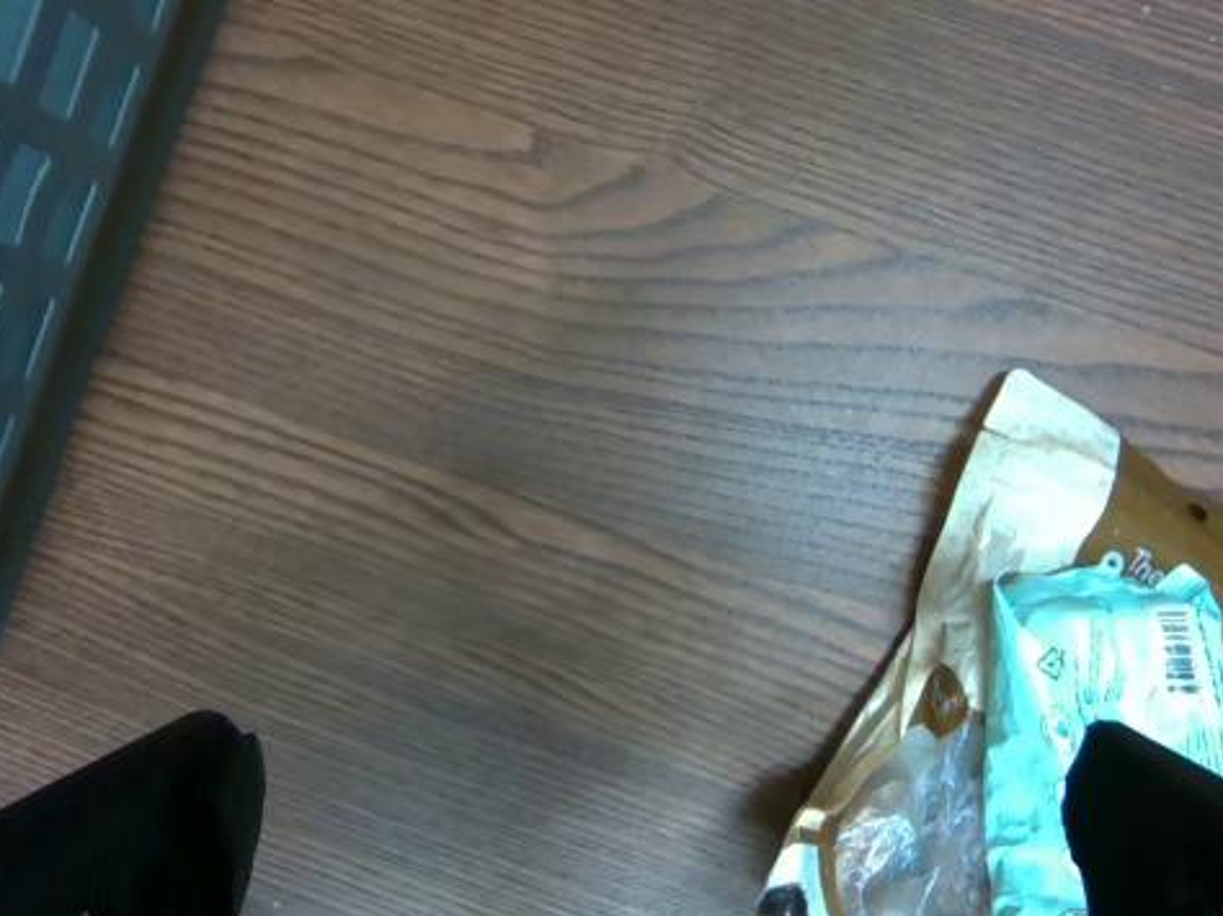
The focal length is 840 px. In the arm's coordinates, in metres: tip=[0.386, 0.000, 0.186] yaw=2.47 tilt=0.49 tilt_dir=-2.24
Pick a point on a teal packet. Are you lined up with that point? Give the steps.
Teal packet: pixel (1105, 643)
Spot straight below the gripper: (644, 582)
Gap right in the image ≈ 0.132 m
Gap up in the image ≈ -0.010 m
Image right, in the arm's axes = (cos(yaw), sin(yaw)) = (cos(2.47), sin(2.47)) = (-0.783, 0.622)
Image up, in the arm's axes = (-sin(yaw), cos(yaw)) = (-0.622, -0.783)
Move = gap right * image right + gap up * image up = 0.132 * (-0.783, 0.622) + (-0.010) * (-0.622, -0.783) = (-0.097, 0.090) m
New position = tip + move = (0.386, 0.000) + (-0.097, 0.090) = (0.289, 0.090) m
Distance to move = sqrt((-0.097)^2 + 0.090^2) = 0.132 m
Lined up (within 0.02 m)? 0.132 >= 0.02, so no
